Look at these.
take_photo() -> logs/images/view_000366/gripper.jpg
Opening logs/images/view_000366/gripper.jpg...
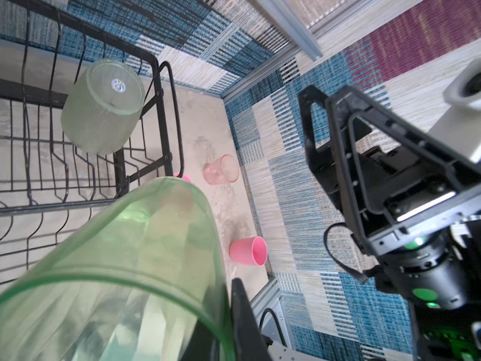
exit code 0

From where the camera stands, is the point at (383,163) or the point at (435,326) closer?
The point at (383,163).
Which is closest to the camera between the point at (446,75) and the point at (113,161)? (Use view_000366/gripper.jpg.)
Should be the point at (113,161).
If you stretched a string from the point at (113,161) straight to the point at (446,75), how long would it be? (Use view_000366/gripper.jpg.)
I get 76.6 cm.
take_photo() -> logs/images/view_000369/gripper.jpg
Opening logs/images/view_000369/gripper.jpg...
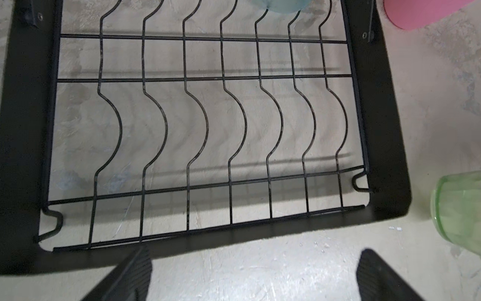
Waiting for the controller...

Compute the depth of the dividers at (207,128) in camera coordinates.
That's 23.8 cm.
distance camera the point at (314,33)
It's roughly 26.0 cm from the lens.
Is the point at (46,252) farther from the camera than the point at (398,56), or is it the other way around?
I think the point at (398,56).
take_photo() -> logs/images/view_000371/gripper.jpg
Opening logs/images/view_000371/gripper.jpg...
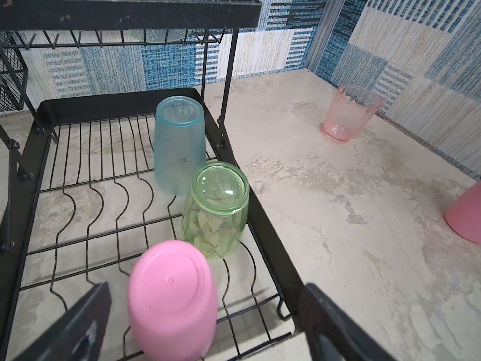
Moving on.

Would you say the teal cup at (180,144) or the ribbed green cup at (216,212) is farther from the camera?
The teal cup, it's more distant.
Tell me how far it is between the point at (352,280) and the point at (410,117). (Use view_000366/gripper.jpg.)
About 46.3 cm, straight-line.
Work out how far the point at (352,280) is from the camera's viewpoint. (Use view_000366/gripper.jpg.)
Roughly 66.5 cm.
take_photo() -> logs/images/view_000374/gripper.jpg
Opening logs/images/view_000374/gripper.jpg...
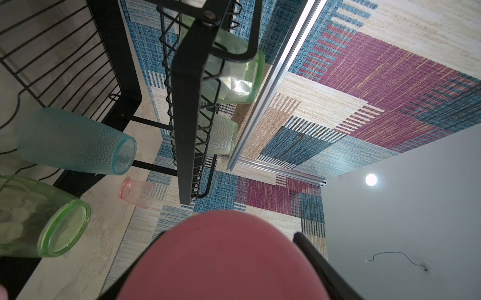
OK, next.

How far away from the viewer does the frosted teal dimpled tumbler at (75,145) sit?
About 22.1 cm from the camera.
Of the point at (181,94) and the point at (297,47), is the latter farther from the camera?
Yes
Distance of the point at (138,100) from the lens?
Depth: 40.5 cm.
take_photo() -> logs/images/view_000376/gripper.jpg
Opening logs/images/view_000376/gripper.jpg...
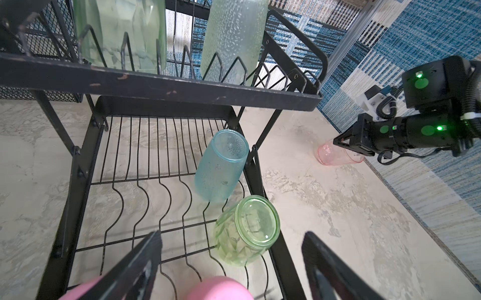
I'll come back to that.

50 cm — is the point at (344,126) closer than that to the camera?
No
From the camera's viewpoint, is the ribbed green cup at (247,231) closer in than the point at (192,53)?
Yes
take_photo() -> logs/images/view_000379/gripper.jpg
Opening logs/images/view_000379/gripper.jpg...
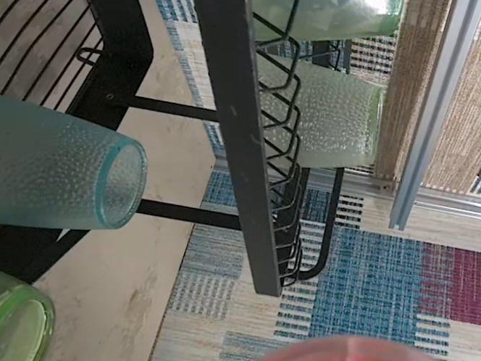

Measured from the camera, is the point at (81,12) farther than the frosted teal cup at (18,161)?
Yes
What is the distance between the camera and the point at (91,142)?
34.1 cm from the camera.
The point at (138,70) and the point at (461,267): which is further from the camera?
The point at (461,267), it's more distant.
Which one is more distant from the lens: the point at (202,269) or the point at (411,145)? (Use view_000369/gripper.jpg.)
The point at (411,145) is further away.
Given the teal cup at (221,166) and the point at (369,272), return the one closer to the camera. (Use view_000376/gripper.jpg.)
Closer: the teal cup at (221,166)
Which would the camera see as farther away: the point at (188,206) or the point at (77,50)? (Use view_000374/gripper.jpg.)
Looks like the point at (188,206).
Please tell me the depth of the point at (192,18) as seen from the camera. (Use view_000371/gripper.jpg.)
16.7 cm or so.
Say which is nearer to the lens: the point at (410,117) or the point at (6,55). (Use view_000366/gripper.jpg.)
Should be the point at (6,55).
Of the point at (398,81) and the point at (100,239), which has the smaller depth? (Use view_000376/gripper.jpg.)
Should be the point at (100,239).
